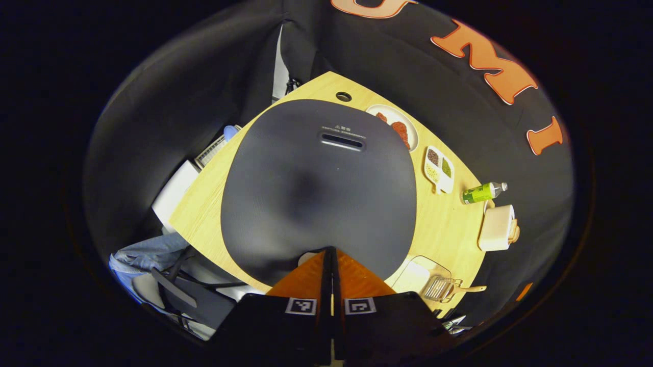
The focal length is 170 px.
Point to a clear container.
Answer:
(416, 272)

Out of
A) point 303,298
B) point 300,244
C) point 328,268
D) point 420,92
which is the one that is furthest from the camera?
point 420,92

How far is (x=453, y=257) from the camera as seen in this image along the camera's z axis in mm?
386

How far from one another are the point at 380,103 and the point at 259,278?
0.618 m

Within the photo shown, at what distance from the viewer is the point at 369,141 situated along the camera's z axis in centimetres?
19.7

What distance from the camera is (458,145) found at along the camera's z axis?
0.532 meters

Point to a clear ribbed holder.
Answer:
(437, 288)

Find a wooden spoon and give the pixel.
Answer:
[471,289]

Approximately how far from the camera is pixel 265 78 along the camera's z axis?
0.743 m

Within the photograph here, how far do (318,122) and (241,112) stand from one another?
0.950 m

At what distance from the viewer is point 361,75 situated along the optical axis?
531mm

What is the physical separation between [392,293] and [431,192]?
45.3 centimetres

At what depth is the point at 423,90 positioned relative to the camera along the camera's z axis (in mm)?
434

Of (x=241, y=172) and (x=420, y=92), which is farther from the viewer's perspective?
(x=420, y=92)

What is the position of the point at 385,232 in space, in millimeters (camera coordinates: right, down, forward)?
(66, 61, 170)

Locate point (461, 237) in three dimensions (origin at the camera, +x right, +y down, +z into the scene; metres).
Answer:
(0.496, 0.222, 0.421)

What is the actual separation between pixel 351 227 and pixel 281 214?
0.073 metres

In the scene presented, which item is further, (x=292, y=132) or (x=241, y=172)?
(x=292, y=132)

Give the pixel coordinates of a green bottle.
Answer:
(481, 192)

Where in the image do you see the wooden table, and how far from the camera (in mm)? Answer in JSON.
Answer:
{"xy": [204, 204], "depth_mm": 289}

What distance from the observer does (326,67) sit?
2.024ft

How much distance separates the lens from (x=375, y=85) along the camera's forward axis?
54.2 cm
